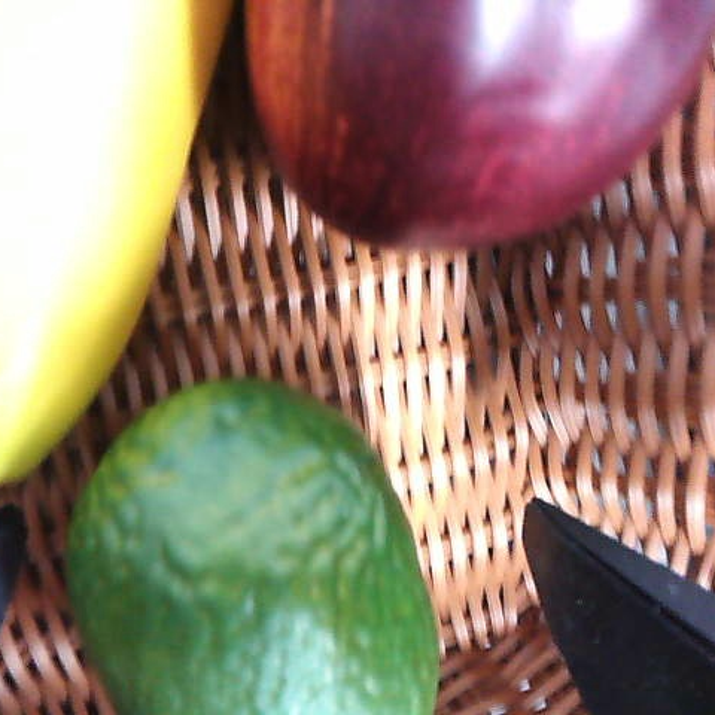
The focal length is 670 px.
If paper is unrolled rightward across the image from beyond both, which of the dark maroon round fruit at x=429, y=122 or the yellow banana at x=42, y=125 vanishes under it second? the dark maroon round fruit
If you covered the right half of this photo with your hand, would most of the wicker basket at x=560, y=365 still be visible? no
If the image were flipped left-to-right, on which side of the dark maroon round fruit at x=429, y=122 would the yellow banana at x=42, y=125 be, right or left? right
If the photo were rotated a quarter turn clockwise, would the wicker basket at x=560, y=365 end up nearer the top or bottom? bottom
